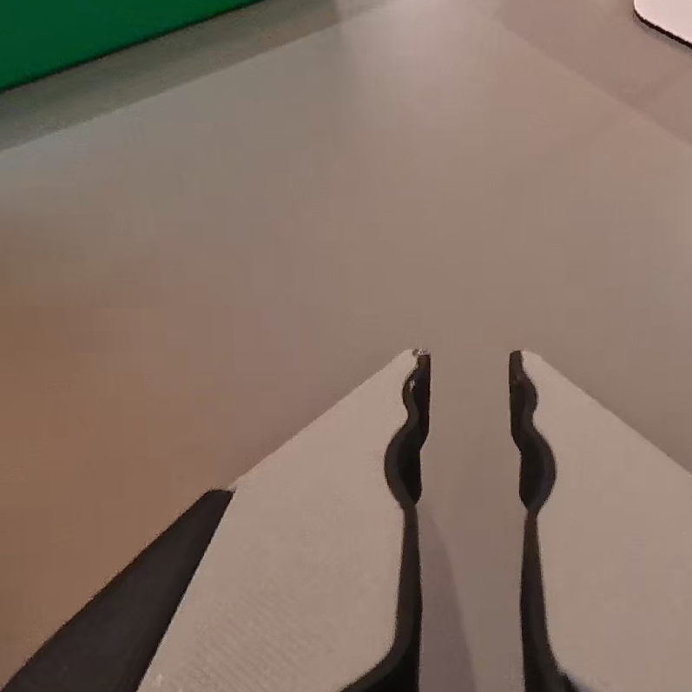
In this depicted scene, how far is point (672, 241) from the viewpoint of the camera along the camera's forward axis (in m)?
0.257

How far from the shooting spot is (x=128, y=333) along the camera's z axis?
0.264 meters

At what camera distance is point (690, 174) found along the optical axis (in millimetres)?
283

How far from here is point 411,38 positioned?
15.34 inches

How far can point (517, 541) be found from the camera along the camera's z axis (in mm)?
184

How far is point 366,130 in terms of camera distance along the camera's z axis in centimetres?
33.4

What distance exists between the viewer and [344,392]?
231 millimetres

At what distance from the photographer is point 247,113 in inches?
14.02
